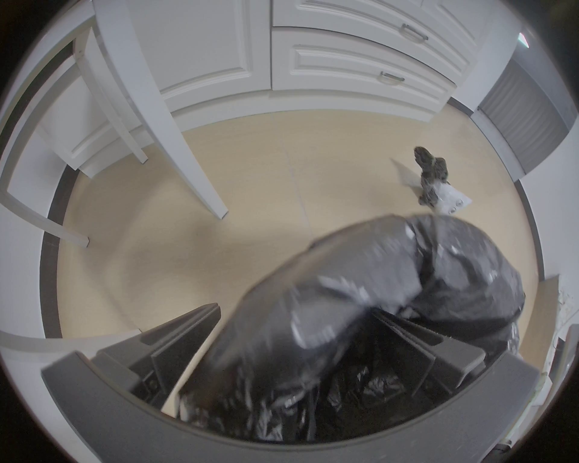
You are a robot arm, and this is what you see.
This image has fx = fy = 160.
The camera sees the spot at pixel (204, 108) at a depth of 14 inches.
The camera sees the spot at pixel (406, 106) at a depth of 18 inches.
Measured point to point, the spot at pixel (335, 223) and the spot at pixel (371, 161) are 9 inches apart.
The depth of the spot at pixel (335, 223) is 13 inches.
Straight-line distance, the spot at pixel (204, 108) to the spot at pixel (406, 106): 30 inches.
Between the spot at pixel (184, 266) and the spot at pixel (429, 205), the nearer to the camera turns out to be the spot at pixel (184, 266).
